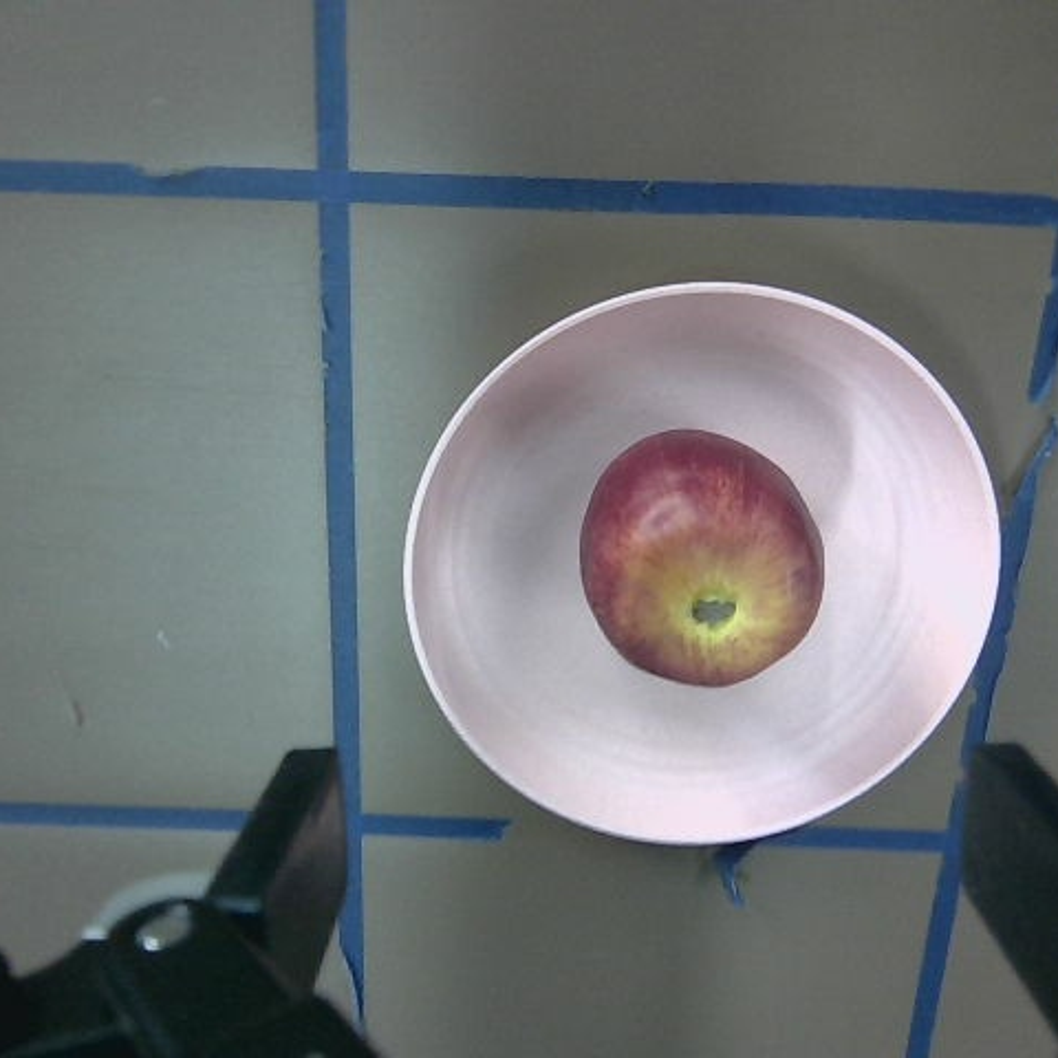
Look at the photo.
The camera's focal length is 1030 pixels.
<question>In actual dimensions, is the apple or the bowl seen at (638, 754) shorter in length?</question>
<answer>the apple</answer>
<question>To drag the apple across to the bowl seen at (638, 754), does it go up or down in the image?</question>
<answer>down</answer>
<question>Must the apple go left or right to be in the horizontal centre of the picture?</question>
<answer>left</answer>
